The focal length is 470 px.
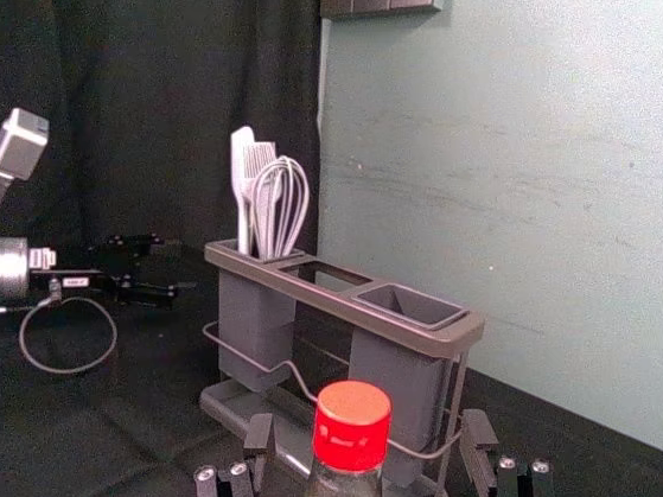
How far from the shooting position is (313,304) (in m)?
0.323

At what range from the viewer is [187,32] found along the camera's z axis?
86.4 centimetres

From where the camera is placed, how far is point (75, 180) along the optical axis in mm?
828

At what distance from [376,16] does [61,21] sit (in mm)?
543

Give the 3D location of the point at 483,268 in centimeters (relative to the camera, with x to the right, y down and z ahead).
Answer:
(27.5, 3.7, 84.2)

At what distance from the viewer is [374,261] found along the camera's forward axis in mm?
1006

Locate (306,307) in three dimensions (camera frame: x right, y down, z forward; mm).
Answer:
(-37, 90, 706)

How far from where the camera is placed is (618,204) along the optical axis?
0.685 metres

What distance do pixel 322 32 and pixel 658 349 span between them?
2.735 ft

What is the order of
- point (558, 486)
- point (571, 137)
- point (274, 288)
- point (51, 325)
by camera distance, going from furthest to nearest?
point (571, 137), point (51, 325), point (558, 486), point (274, 288)

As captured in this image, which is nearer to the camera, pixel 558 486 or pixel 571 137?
pixel 558 486

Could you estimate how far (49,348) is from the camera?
1.692 feet

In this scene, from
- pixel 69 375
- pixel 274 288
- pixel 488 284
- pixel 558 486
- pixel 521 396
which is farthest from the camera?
pixel 488 284

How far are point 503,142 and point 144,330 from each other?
0.625m

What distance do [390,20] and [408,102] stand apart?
15.6 cm

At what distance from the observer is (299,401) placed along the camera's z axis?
17.30 inches

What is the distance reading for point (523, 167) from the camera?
0.769 m

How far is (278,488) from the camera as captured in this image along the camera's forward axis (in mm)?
358

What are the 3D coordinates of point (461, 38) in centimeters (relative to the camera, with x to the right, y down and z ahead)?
(22.3, -35.9, 79.7)

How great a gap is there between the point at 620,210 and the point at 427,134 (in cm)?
35.1

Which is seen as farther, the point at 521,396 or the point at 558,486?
the point at 521,396

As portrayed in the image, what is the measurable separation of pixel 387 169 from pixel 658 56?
471 millimetres

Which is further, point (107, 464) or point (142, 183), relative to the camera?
point (142, 183)
